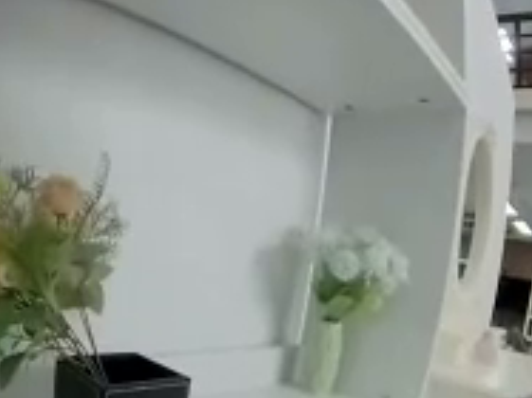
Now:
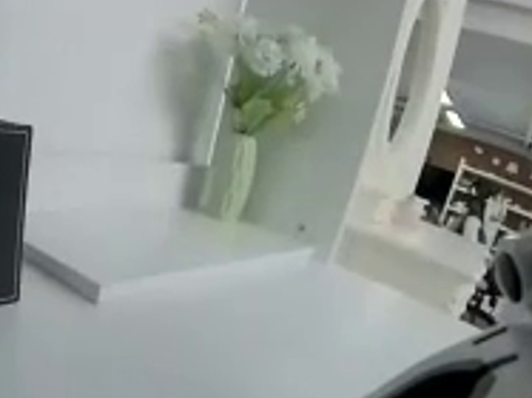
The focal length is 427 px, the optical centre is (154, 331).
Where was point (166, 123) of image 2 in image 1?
[263, 314]
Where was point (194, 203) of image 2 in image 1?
[290, 379]
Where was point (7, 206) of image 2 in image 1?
out of view
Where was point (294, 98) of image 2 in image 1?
[372, 293]
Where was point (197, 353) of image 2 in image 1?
out of view
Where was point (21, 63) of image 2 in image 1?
[153, 287]
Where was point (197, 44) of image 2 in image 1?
[286, 249]
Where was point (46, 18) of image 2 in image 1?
[171, 249]
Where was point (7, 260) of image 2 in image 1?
out of view
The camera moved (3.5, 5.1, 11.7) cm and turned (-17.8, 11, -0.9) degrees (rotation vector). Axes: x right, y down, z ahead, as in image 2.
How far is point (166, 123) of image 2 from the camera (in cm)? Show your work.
In image 1: (263, 314)
Lens distortion: too large to triangulate
Estimated depth ≈ 58.1 cm
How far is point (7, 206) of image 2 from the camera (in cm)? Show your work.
In image 1: out of view, so can't triangulate
Estimated depth ≈ 25.1 cm
